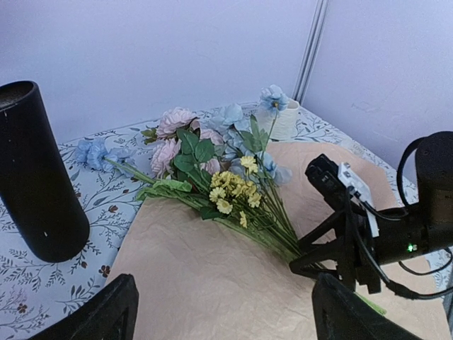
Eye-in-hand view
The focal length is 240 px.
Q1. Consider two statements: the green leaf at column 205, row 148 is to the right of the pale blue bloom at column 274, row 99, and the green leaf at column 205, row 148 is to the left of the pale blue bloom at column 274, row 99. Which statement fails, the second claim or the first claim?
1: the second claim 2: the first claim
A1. 2: the first claim

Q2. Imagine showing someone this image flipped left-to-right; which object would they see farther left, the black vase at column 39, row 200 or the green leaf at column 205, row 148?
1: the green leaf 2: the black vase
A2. 1: the green leaf

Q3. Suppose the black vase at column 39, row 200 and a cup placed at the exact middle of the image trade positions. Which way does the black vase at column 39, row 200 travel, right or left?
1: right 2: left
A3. 1: right

